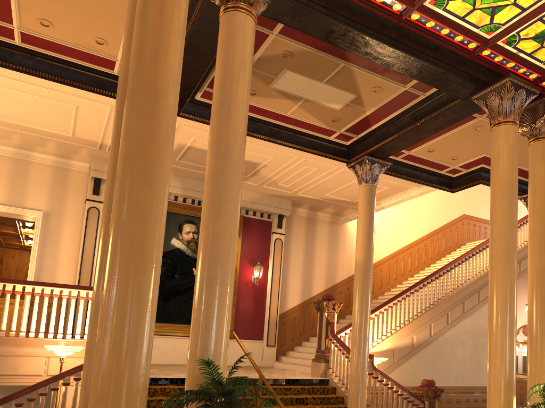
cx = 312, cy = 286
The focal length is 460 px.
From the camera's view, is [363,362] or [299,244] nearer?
[363,362]

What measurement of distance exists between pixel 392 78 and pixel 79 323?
6.23 meters

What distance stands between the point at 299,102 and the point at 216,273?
4.70 m

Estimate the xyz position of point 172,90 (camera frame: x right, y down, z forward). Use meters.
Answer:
(-0.96, -1.36, 3.20)

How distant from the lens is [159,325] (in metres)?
11.6

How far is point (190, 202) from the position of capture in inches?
486

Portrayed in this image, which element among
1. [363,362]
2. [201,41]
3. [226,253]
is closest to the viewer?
[226,253]

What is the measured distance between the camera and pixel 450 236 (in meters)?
17.3

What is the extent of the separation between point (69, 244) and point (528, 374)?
400 inches

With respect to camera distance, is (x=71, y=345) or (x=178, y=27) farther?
(x=71, y=345)

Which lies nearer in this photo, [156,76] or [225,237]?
[156,76]

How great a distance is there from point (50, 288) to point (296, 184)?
6553mm

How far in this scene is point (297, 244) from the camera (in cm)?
1408

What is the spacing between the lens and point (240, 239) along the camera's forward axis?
12.9 metres

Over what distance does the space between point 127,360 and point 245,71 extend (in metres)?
2.96

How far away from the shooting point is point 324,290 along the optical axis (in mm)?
14413

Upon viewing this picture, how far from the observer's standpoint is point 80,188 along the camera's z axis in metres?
11.2

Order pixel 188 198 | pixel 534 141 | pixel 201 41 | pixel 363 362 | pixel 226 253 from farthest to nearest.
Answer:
1. pixel 188 198
2. pixel 363 362
3. pixel 534 141
4. pixel 201 41
5. pixel 226 253

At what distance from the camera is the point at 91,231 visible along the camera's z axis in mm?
10960

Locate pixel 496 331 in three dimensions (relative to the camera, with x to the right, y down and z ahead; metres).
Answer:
(2.44, 0.58, 6.00)

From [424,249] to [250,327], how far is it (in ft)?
23.9

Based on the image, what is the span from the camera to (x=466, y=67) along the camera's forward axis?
6260mm

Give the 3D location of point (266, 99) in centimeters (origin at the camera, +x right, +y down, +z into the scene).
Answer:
(-74, -310, 764)
